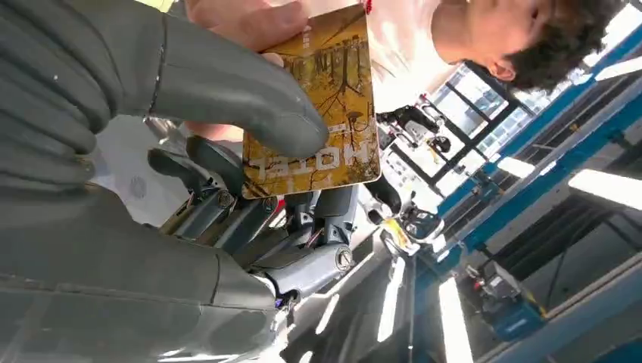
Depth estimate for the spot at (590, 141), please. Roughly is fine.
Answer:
11 feet.
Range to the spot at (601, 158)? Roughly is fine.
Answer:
11 feet.
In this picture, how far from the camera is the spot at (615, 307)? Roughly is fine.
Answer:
5 feet.
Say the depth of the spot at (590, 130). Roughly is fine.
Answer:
11 feet.
